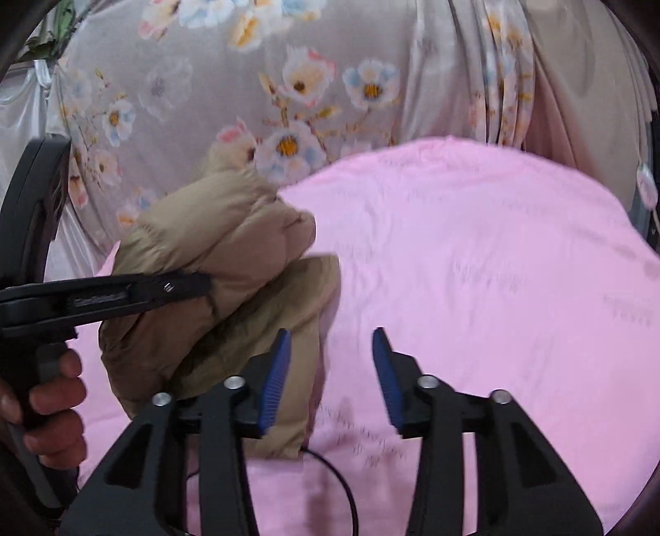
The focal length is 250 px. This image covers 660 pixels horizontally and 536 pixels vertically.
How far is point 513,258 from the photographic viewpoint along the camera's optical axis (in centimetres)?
27.5

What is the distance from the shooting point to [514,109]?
0.486m

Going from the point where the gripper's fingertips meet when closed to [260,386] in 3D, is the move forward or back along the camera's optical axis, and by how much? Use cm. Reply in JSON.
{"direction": "back", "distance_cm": 5.5}

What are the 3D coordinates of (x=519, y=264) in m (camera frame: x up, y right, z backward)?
(0.005, 0.246, -0.264)

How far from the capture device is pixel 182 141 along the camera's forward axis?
0.637 metres

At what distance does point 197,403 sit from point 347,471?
153 millimetres

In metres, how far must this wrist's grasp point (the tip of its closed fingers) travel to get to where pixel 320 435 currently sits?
0.120

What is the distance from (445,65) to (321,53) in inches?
13.96

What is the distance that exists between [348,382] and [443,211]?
1.170 feet

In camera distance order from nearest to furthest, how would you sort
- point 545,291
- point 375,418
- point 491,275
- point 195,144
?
point 375,418, point 545,291, point 491,275, point 195,144

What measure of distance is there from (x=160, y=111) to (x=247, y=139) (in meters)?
0.323

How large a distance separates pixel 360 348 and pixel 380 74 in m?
0.711

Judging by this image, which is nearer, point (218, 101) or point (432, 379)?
point (432, 379)

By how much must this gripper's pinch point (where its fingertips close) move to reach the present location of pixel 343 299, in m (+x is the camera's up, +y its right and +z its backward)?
(-0.003, 0.017, -0.194)

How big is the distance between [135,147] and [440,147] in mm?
996

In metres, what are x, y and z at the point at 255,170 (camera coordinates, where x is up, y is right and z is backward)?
(0.316, -0.239, -0.756)

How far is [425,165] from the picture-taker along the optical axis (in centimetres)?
64.9

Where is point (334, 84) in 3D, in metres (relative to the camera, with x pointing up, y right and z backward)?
(0.520, 0.012, -0.583)

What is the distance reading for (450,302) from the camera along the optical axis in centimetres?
26.1

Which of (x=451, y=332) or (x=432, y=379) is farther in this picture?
(x=451, y=332)

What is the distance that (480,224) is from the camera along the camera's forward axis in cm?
36.2

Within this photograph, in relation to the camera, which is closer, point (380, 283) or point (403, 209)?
point (380, 283)

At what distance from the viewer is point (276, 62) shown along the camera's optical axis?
520 mm

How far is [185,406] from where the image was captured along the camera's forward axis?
63 millimetres

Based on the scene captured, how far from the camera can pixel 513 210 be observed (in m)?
0.364

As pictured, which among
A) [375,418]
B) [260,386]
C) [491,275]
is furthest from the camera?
[491,275]

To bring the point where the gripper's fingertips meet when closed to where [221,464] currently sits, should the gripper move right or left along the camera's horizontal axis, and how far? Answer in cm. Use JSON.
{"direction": "left", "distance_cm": 2.6}
